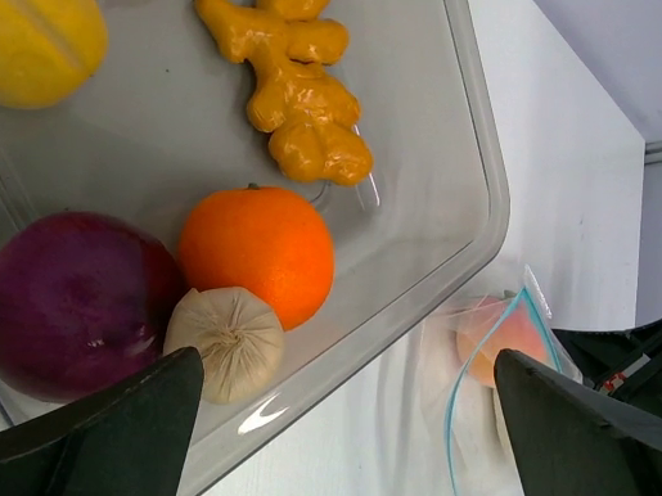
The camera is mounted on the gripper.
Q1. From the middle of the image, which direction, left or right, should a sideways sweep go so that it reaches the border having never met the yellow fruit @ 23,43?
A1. Right.

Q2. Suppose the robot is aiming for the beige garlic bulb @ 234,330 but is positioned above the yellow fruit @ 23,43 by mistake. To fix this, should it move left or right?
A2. Right.

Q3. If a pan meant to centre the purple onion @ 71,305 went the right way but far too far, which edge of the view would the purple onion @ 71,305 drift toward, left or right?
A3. Right.

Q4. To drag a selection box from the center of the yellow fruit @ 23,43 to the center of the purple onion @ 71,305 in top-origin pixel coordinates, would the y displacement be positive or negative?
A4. Positive.

